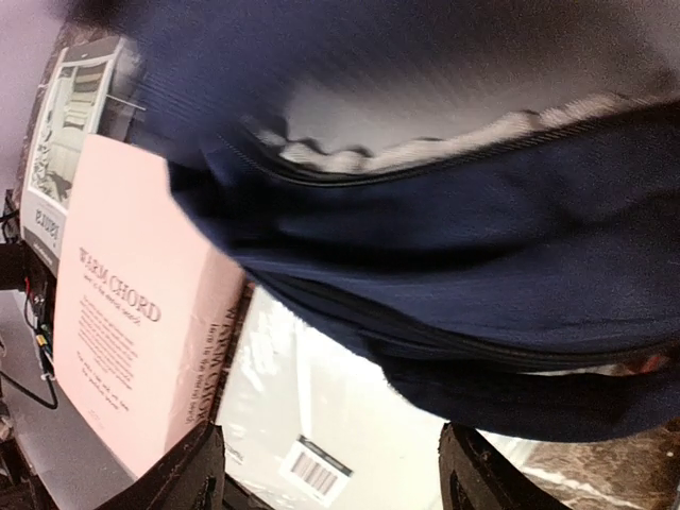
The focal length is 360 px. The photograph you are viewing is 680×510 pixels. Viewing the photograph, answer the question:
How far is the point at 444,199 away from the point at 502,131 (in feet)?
0.120

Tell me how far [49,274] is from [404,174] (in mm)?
404

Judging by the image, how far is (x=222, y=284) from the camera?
0.573ft

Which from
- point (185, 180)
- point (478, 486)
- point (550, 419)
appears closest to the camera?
point (478, 486)

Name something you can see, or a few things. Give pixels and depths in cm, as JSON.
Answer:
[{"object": "pale book", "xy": [351, 426], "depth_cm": 15.4}, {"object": "bag", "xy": [478, 244], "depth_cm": 12.9}]

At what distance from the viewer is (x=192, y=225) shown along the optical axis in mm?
170

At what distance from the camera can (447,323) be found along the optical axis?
131 millimetres

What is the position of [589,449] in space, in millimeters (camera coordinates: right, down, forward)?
(119, 90, 122)

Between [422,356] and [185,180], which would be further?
[185,180]

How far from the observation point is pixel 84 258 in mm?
213

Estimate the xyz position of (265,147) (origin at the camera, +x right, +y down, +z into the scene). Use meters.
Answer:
(-0.031, -0.051, 0.165)

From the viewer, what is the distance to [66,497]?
39.3 cm

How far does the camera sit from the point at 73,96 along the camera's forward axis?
0.848 ft

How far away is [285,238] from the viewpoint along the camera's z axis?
15.5 centimetres

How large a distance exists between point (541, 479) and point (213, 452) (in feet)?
0.493

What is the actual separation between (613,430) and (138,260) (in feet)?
0.818

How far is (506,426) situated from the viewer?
11.5 centimetres

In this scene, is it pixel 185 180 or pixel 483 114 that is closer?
pixel 483 114
